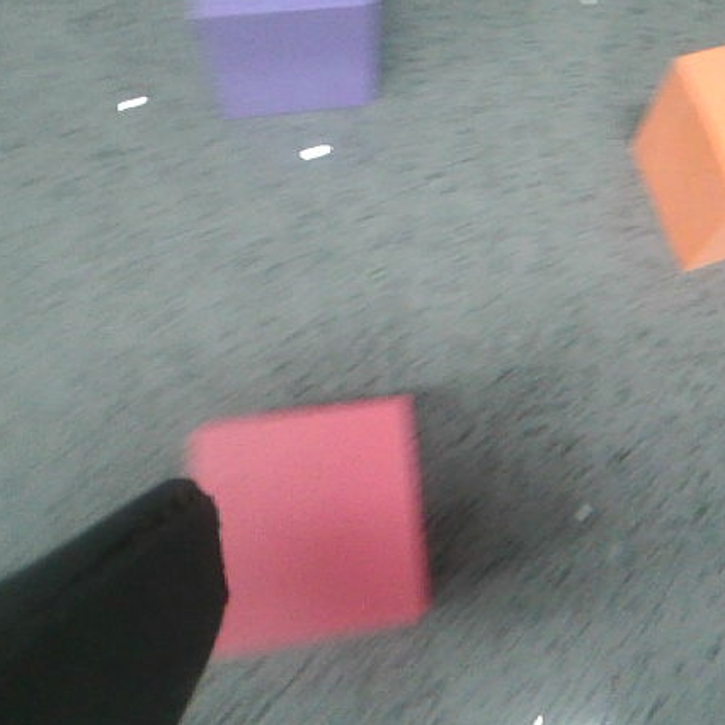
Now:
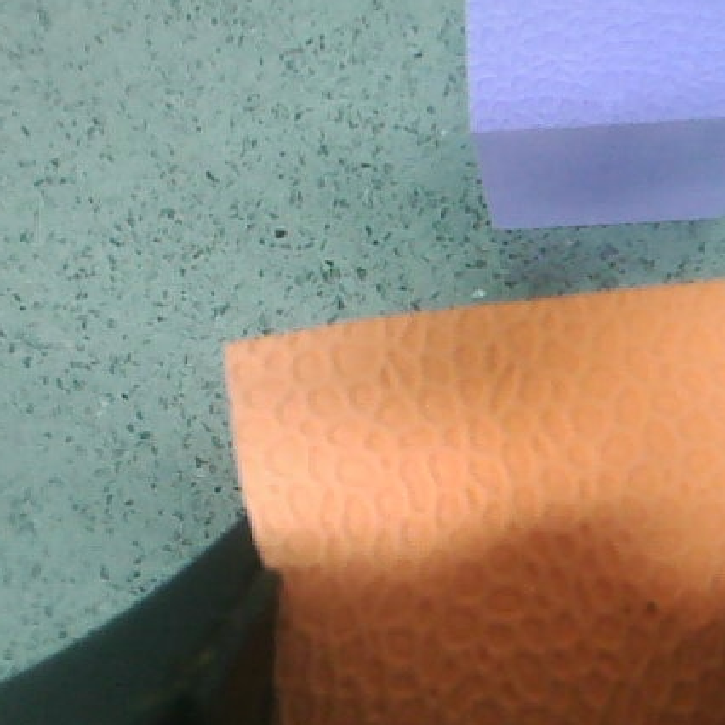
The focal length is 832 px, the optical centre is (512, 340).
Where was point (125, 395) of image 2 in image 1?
out of view
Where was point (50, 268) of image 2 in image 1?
out of view
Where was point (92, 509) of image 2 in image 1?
out of view
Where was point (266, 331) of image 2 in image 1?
[68, 190]
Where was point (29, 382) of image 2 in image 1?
out of view
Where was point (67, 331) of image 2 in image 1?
out of view
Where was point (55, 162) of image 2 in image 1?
out of view
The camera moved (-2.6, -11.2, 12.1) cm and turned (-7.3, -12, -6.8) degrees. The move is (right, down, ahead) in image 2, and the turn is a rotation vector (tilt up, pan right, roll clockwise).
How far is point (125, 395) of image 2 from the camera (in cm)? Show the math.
Same point in image 1: out of view, so can't triangulate
Estimated depth ≈ 21.2 cm
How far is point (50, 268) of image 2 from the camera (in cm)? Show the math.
Same point in image 1: out of view, so can't triangulate
Estimated depth ≈ 22.0 cm
